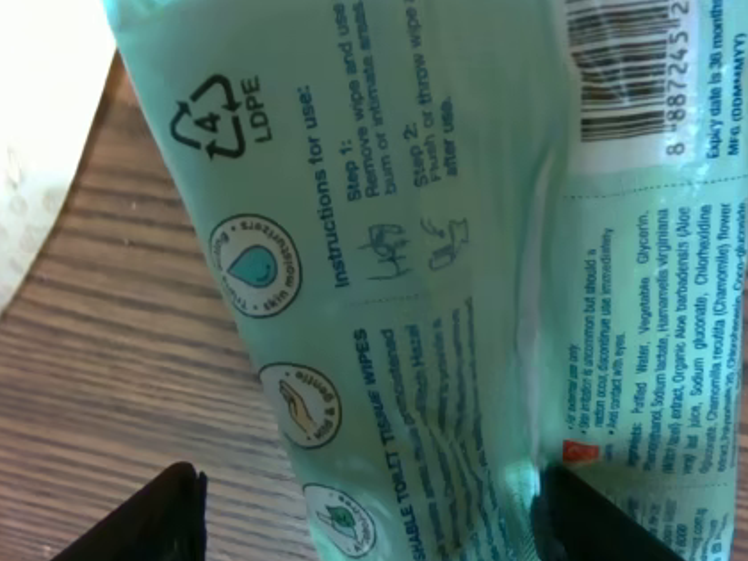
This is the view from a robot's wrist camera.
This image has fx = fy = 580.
Q: Give me the position of the white barcode label, taking the gripper's closed fingertip point as the reference, in inches along the camera axes (x right, y down, z forward).
A: [1.2, -2.7, -1.0]
Q: If the gripper's fingertips are the origin and the axes are the camera's (x right, y down, z forward), what are the green packet's coordinates in inches?
A: [0.4, -2.1, -0.8]
